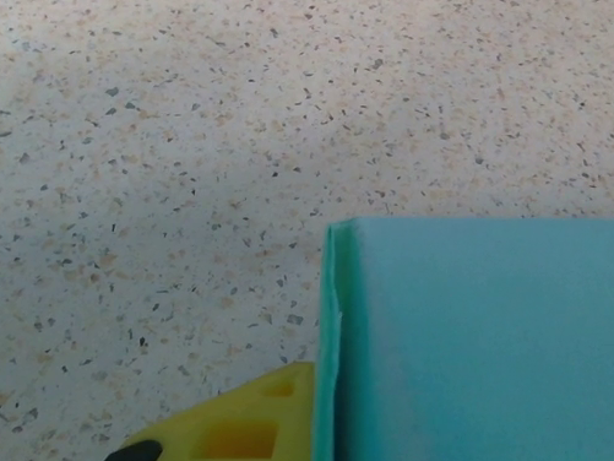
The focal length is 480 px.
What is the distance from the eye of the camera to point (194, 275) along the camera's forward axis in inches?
5.93

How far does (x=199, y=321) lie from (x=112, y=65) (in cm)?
10.4

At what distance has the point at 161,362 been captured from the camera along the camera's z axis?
138mm

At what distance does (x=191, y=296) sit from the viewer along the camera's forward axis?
14.8 centimetres

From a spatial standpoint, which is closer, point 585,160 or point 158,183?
point 158,183

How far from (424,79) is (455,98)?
0.016m

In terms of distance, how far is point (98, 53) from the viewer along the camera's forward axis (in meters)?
0.181

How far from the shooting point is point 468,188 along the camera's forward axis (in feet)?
0.608

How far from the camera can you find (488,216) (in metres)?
0.181

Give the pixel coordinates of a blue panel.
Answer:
(526,347)

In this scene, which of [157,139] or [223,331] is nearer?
[223,331]

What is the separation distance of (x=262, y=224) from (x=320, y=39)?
95 mm

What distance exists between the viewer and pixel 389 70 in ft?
0.676

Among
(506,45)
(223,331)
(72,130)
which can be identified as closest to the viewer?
(223,331)

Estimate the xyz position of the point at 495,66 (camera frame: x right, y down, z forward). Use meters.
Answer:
(0.090, -0.078, 0.221)

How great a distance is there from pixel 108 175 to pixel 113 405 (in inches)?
2.85

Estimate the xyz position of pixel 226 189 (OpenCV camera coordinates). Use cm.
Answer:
(-2.8, -1.4, 16.6)

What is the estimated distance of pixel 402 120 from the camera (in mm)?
195
